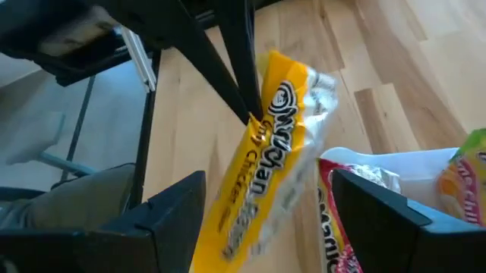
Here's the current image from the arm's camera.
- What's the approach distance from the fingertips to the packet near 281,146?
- 0.8 centimetres
